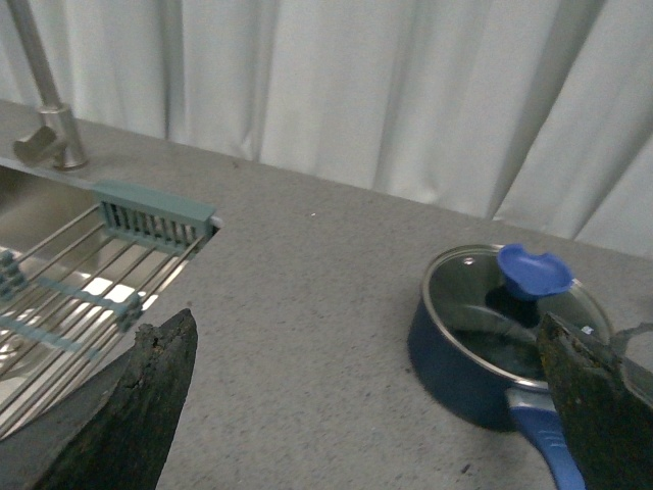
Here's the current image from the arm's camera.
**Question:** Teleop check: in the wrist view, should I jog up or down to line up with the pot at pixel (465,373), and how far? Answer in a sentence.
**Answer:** Move 18.4 cm down.

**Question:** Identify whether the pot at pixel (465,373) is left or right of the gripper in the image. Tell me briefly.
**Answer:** Confirmed: right.

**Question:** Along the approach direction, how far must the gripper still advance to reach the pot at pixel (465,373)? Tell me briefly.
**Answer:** About 15.8 cm, forward only.

